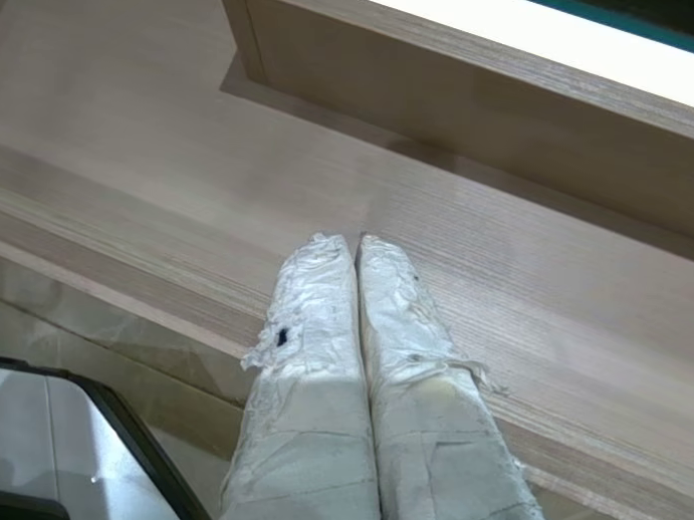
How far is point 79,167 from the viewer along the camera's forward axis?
1.562 feet

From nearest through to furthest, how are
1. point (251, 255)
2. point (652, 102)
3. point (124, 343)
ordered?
point (652, 102) < point (251, 255) < point (124, 343)

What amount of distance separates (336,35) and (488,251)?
0.179m

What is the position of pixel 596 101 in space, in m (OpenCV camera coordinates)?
(0.132, -0.084, 0.364)

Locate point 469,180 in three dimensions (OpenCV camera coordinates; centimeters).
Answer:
(8.5, -5.6, 47.4)

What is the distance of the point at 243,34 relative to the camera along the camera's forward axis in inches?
16.84

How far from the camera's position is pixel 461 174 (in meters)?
0.474

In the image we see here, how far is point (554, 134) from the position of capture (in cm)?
40.4

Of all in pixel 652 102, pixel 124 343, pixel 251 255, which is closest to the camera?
pixel 652 102

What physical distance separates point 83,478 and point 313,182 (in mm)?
273

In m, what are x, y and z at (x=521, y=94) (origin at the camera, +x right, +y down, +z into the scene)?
(0.096, -0.092, 0.377)

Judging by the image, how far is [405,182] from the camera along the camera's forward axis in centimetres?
47.3

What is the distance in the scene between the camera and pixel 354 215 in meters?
0.466

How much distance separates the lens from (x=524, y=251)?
463 mm

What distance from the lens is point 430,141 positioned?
0.471 m

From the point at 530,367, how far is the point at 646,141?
0.520ft

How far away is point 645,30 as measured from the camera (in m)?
0.538

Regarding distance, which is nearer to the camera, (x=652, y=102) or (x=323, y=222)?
(x=652, y=102)

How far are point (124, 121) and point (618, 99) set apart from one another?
33.4 cm

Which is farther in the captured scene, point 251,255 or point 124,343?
point 124,343

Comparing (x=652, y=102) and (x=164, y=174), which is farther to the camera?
(x=164, y=174)

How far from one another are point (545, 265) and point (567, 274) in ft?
0.052

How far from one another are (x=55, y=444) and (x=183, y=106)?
26.6 centimetres
